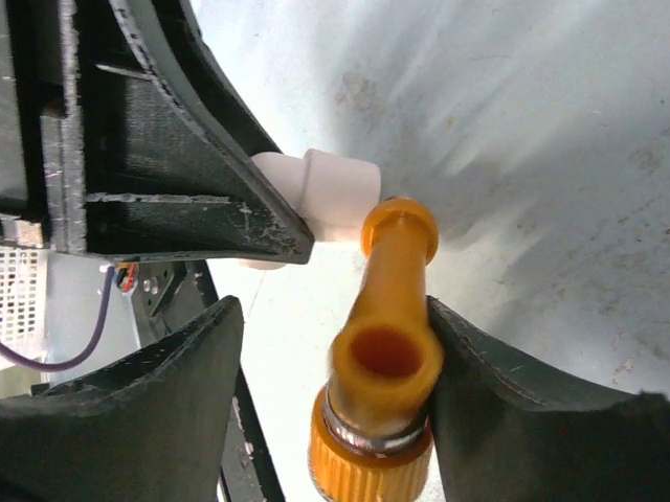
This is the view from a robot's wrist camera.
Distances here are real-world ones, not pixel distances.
[INFO] measured distance point (x=30, y=241) to point (x=49, y=157): 2.9 centimeters
[INFO] more distant of point (x=49, y=157) / point (x=353, y=33): point (x=353, y=33)
[INFO] greater camera distance (point (x=455, y=302), point (x=1, y=138)): point (x=455, y=302)
[INFO] dist point (x=142, y=252) to point (x=608, y=184): 14.9 centimeters
[INFO] Euclidean point (x=353, y=33)–point (x=455, y=302): 13.4 centimeters
